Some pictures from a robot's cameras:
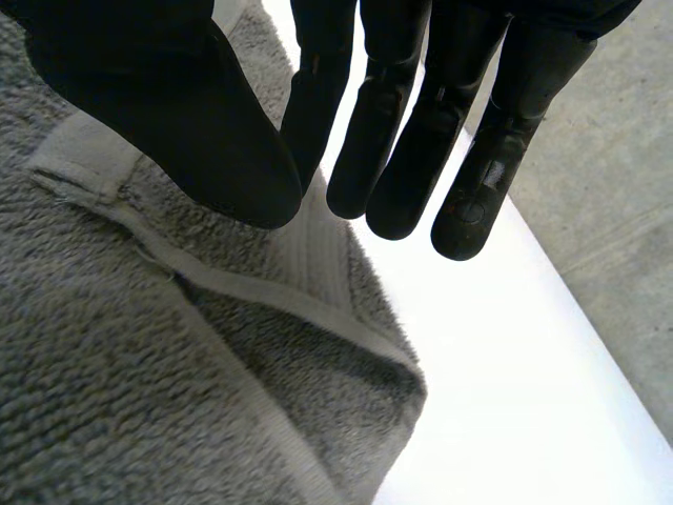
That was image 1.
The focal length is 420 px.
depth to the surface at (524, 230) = 56 cm
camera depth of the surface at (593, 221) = 53 cm
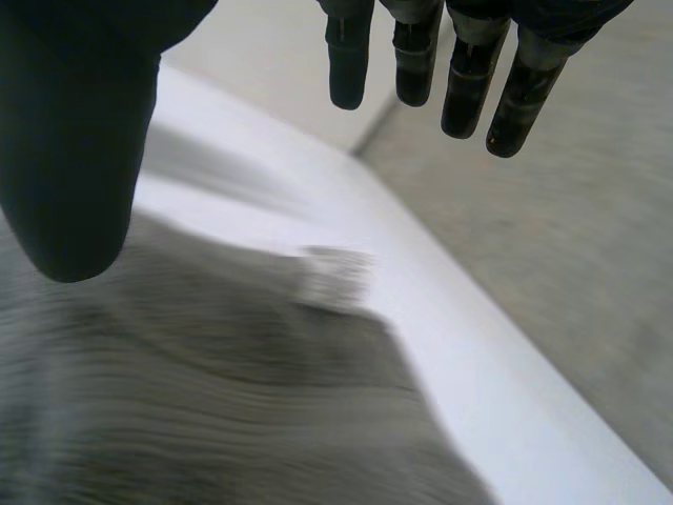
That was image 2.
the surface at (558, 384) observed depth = 53 cm
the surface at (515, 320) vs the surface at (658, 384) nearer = the surface at (658, 384)
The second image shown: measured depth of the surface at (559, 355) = 57 cm
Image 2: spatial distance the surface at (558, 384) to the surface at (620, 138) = 34 cm
